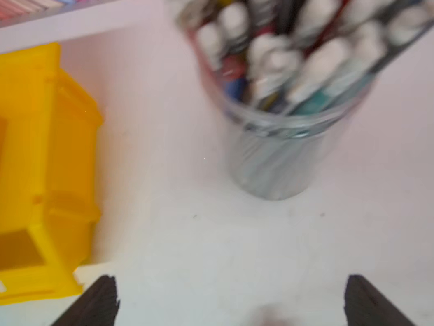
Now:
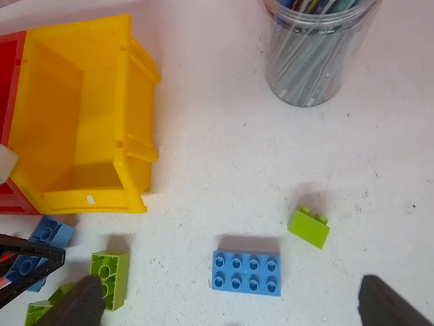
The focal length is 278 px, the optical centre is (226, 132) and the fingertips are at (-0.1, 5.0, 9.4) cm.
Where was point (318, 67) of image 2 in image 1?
[281, 166]
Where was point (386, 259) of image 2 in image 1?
out of view
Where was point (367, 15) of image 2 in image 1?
[343, 119]
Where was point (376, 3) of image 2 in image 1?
[357, 104]
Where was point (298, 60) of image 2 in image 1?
[256, 156]
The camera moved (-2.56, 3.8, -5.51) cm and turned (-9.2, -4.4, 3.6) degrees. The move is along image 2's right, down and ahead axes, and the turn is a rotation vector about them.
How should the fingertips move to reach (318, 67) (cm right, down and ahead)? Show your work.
In image 1: (281, 166)
Lens distortion: small, but non-square pixels can throw off triangulation
Estimated depth ≈ 22.4 cm
Right of the camera ≈ 7.4 cm
Down from the camera ≈ -4.9 cm
Offset = (right, down, depth) - fingertips = (7.4, -4.9, 22.4) - (-0.1, 5.0, 9.4) = (7.5, -9.9, 13.0) cm
Would the fingertips close on that exact spot? no
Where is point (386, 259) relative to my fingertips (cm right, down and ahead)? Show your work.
In image 1: out of view, so can't triangulate
Estimated depth ≈ 25.2 cm
Right of the camera ≈ 14.5 cm
Down from the camera ≈ 10.8 cm
Offset = (right, down, depth) - fingertips = (14.5, 10.8, 25.2) - (-0.1, 5.0, 9.4) = (14.6, 5.8, 15.8) cm
Would the fingertips close on that exact spot? no
